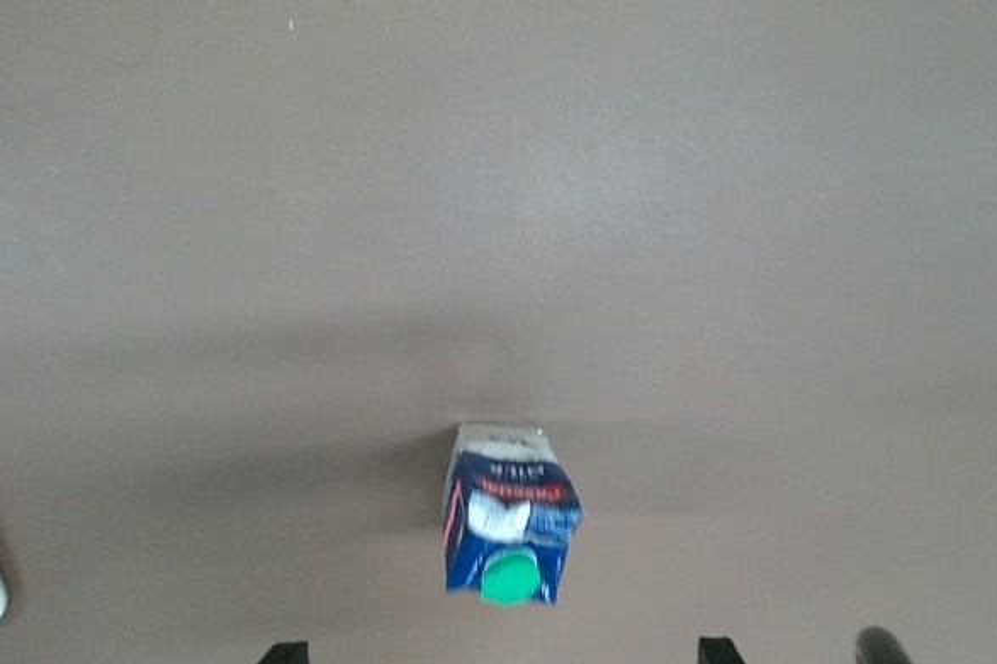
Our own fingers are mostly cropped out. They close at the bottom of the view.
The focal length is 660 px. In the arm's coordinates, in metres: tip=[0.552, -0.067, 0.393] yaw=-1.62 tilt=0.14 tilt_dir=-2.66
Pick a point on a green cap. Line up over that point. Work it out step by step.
Green cap: pixel (512, 573)
Going straight down, the gripper lands at: (496, 373)
Offset right in the picture ~ 0.006 m
Offset up in the picture ~ -0.079 m
Picture right, in the arm's axes = (cos(yaw), sin(yaw)) = (cos(-1.62), sin(-1.62)) = (-0.049, -0.999)
Picture up, in the arm's axes = (-sin(yaw), cos(yaw)) = (0.999, -0.049)
Move = offset right * picture right + offset up * picture up = 0.006 * (-0.049, -0.999) + (-0.079) * (0.999, -0.049) = (-0.079, -0.002) m
New position = tip + move = (0.552, -0.067) + (-0.079, -0.002) = (0.473, -0.069) m
Distance to move = sqrt((-0.079)**2 + (-0.002)**2) = 0.079 m
Already lined up (within 0.02 m)? 0.079 >= 0.02, so no
